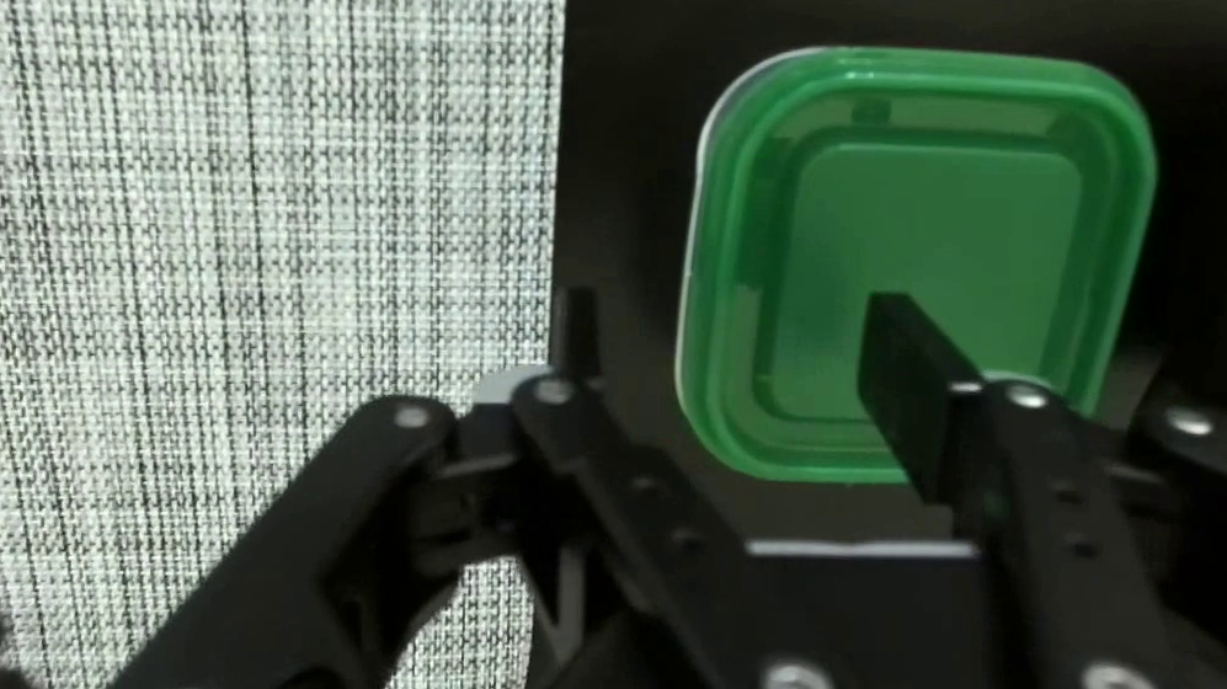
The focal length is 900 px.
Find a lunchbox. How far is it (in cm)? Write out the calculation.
Location: (710, 155)
Edges: (685, 251), (1132, 288)
Apparent size = √((1132 − 685)² + (288 − 251)²) = 449 px
Actual size ≈ 8.8 cm
Depth = focal length × actual size / apparent size = 900 × 8.8 / 449 = 17.6 cm
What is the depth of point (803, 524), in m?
0.23
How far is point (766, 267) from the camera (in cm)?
17.4
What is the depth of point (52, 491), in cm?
21.8
